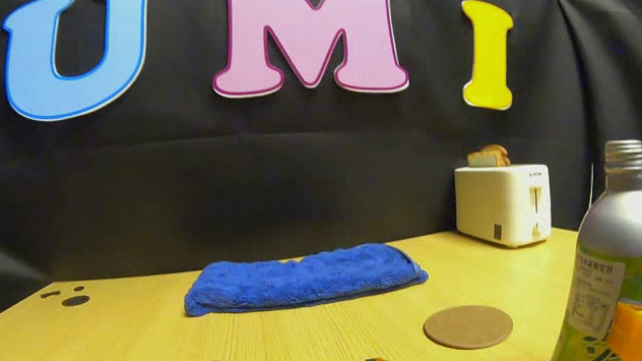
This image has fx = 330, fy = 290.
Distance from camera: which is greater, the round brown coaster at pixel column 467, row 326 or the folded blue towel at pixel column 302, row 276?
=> the folded blue towel
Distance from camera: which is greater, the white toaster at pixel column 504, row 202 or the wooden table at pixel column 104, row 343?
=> the white toaster
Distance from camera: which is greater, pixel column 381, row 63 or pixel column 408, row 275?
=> pixel column 381, row 63
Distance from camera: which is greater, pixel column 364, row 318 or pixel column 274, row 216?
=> pixel column 274, row 216
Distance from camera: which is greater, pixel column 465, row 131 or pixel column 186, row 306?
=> pixel column 465, row 131
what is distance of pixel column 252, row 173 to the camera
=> 56.0 cm
